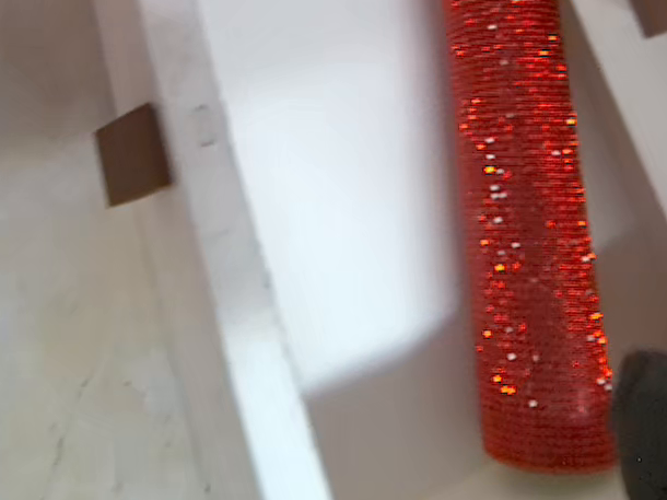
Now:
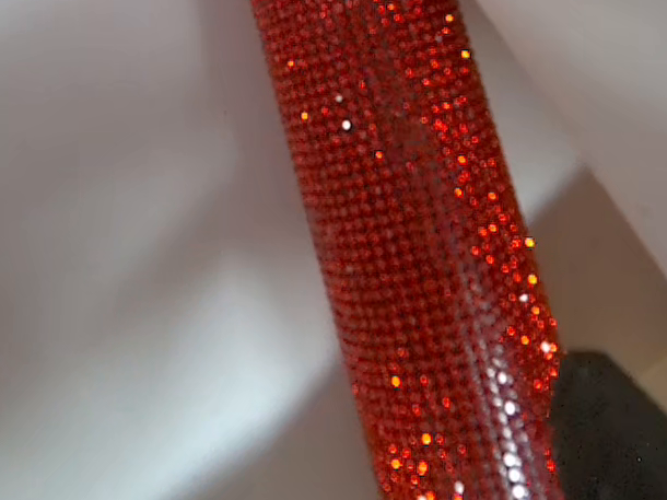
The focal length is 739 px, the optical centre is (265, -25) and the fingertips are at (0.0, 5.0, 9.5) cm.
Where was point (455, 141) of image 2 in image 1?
[561, 196]
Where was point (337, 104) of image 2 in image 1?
[501, 156]
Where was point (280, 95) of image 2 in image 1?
[465, 131]
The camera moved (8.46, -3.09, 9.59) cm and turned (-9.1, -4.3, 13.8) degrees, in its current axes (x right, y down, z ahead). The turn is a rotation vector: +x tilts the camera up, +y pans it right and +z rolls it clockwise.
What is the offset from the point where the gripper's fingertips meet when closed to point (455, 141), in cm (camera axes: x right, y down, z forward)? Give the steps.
Match in image 1: (561, 196)
Lens distortion: small
Without the rotation = (561, 196) rotated by (9.1, 4.3, -13.8) degrees = (649, -4)
Parallax in x = 649 − 455 = 194 px
Pixels from centre = 649 − 265 = 384 px
Depth = (focal length × move right − pixels from centre × move ahead) ÷ parallax = (739 × 8.46 − 384 × 9.59) ÷ 194 = (6251.94 − 3682.56) ÷ 194 = 2569.38 ÷ 194 = 13.2 cm
Right of the camera ≈ 3.4 cm
Down from the camera ≈ 2.8 cm
Offset = (right, down, depth) − fingertips = (3.4, 2.8, 13.2) − (0.0, 5.0, 9.5) = (3.4, -2.2, 3.7) cm
Between the fingers? no
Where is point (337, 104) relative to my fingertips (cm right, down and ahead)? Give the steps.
Match in image 1: (501, 156)
Lens distortion: small
Without the rotation = (501, 156) rotated by (9.1, 4.3, -13.8) degrees = (581, -28)
Parallax in x = 581 − 337 = 244 px
Pixels from centre = 581 − 265 = 316 px
Depth = (focal length × move right − pixels from centre × move ahead) ÷ parallax = (739 × 8.46 − 316 × 9.59) ÷ 244 = (6251.94 − 3030.44) ÷ 244 = 3221.5 ÷ 244 = 13.2 cm
Right of the camera = (x − centre x) × depth ÷ focal length = (337 − 265) × 13.2 ÷ 739 = 1.3 cm
Down from the camera = (y − centre y) × depth ÷ focal length = (104 − (-25)) × 13.2 ÷ 739 = 2.3 cm
Offset = (right, down, depth) − fingertips = (1.3, 2.3, 13.2) − (0.0, 5.0, 9.5) = (1.3, -2.7, 3.7) cm
Between the fingers? no
